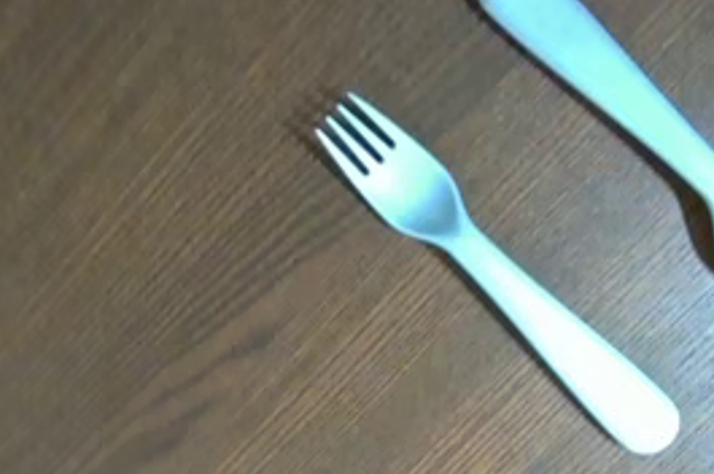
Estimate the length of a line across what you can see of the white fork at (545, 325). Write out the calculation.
Real size ≈ 16.0 cm
Edges: (332, 112), (665, 445)
Apparent size = √((665 − 332)² + (445 − 112)²) = 471 px
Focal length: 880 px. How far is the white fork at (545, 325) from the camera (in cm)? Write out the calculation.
Distance from the camera = focal length × real size / apparent size = 880 × 16.0 / 471 = 29.9 cm
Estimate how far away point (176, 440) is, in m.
0.317
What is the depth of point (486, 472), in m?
0.310
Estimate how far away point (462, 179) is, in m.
0.295
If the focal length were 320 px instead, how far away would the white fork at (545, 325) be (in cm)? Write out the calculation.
Distance from the camera = focal length × real size / apparent size = 320 × 16.0 / 471 = 10.9 cm
